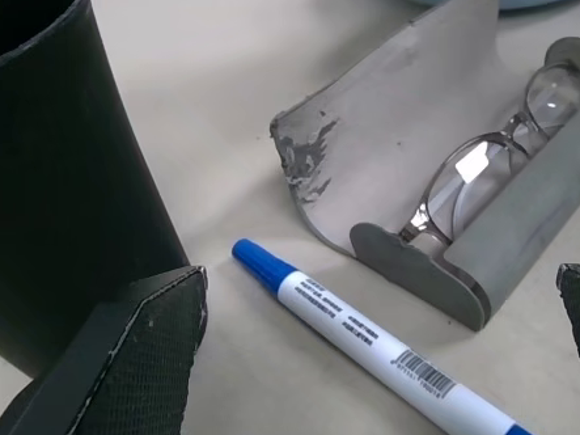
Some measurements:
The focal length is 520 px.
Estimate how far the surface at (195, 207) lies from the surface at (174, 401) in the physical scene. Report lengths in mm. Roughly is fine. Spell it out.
one hundred sixty-eight millimetres
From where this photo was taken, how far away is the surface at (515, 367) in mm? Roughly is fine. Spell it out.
one hundred sixty-one millimetres
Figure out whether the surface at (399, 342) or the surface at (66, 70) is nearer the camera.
the surface at (66, 70)
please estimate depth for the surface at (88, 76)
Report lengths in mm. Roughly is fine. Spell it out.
one hundred seventeen millimetres
